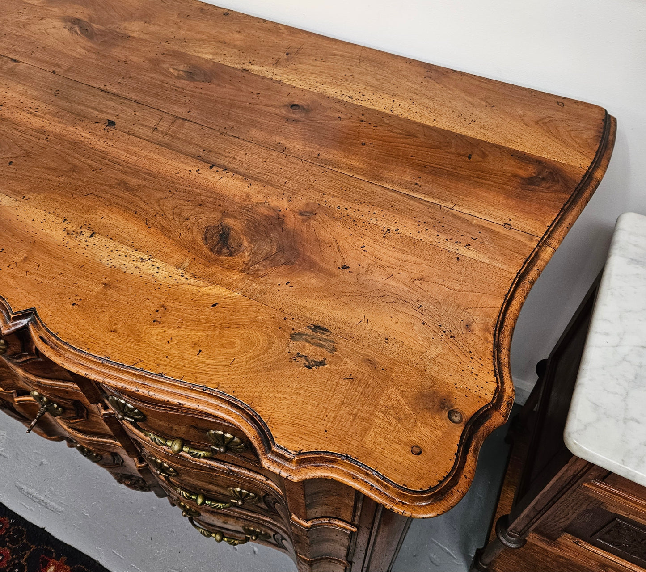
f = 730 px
### How much distance separates the camera from the drawer front at [185, 430] in centimeters?
104.6

### How much distance separates the camera from the brass drawer handle at [178, 443] in centimeters?
106.1

### Judging from the image, how far is the brass drawer handle at [178, 443] from the drawer front at [185, 430] in centimeters?
3.0

